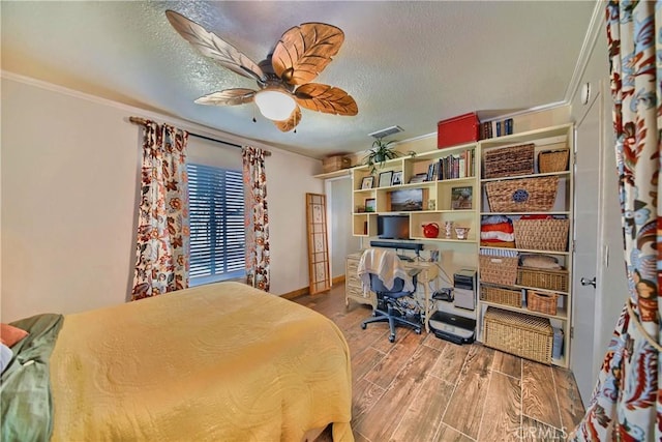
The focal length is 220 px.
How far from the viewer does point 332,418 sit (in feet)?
3.96

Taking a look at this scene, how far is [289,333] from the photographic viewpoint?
4.12 feet

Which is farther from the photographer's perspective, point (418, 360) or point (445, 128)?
point (445, 128)

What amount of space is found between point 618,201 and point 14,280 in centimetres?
405

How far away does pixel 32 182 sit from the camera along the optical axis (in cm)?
185

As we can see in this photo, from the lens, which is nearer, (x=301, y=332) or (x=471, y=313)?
(x=301, y=332)

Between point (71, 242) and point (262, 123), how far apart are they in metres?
2.13

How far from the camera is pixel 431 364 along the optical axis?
6.61 ft

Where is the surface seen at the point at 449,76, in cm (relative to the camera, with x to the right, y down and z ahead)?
(93, -114, 176)

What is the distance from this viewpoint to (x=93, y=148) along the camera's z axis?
2109 mm

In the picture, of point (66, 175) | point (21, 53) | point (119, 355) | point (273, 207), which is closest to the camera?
point (119, 355)

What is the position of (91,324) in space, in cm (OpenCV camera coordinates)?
(-151, 65, 141)

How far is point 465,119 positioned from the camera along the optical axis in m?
2.39

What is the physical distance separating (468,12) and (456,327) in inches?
104

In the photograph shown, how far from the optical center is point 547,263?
6.79ft

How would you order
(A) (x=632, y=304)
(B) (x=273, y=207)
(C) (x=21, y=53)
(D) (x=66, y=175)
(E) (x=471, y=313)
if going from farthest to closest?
1. (B) (x=273, y=207)
2. (E) (x=471, y=313)
3. (D) (x=66, y=175)
4. (C) (x=21, y=53)
5. (A) (x=632, y=304)

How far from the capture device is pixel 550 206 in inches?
79.1

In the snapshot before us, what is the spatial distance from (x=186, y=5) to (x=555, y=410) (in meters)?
3.34

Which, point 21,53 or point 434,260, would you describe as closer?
point 21,53

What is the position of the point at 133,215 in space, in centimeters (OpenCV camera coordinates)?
(-206, -5, 234)

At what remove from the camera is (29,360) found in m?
0.98

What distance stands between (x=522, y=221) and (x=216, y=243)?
11.4 ft

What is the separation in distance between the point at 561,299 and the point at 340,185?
11.8 ft
